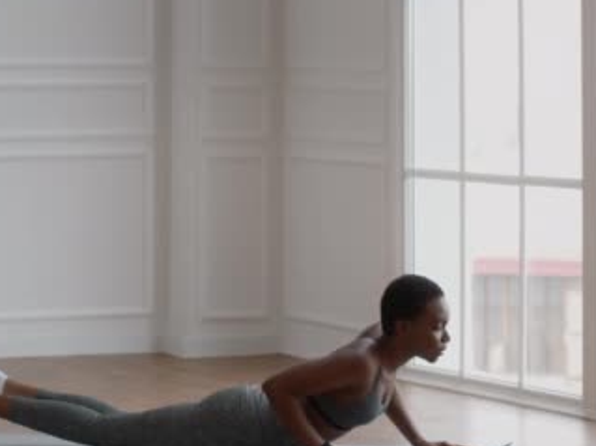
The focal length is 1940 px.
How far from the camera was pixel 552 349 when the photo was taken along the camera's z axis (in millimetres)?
7286

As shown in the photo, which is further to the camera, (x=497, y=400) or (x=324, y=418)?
(x=497, y=400)

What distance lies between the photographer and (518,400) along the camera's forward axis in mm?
7390

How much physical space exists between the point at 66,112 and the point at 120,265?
0.73 m

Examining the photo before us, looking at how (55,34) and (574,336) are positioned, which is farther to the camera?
(55,34)

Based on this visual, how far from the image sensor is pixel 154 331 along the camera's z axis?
8787mm

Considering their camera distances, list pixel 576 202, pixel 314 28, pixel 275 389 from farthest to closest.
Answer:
pixel 314 28
pixel 576 202
pixel 275 389

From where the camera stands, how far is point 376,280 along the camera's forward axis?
8.10m

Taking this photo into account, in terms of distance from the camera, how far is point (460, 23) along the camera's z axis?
7666 millimetres

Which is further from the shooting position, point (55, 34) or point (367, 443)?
point (55, 34)

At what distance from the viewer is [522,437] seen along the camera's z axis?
6626 mm

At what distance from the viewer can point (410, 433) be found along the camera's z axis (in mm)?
6111

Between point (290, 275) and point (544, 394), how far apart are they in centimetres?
177

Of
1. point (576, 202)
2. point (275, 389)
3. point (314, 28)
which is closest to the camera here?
point (275, 389)

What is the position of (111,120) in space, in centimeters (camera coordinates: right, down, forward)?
(-84, -46, 865)

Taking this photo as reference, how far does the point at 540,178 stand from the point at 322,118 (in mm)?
1431

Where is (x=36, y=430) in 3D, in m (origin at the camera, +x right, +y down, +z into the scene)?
(-0.83, 0.66, 6.13)

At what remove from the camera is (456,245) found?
7.70 m

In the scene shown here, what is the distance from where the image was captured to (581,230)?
23.2ft

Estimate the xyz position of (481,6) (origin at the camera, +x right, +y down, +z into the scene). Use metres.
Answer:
(0.71, -0.84, 7.55)

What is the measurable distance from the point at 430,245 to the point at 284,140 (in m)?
1.16

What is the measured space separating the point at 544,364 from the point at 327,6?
1.98 m

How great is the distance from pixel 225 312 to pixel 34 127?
1192 millimetres
